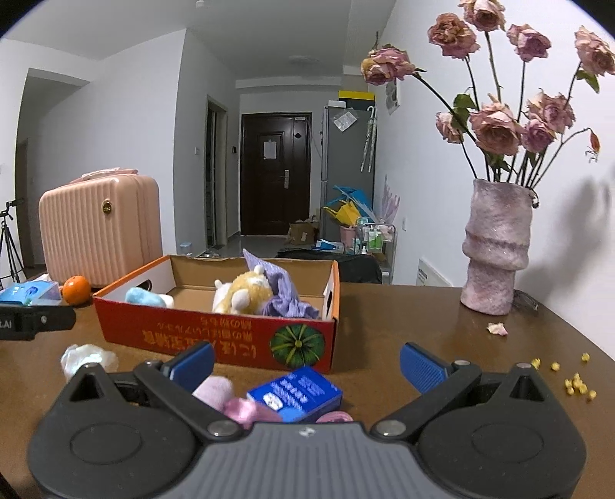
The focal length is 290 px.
| distance from camera to the spot at 182,66 | 208.4 cm |
| Euclidean the spot at 182,66–the spot at 281,141 | 239.2 cm |
| depth to the spot at 149,142 | 229.6 cm |
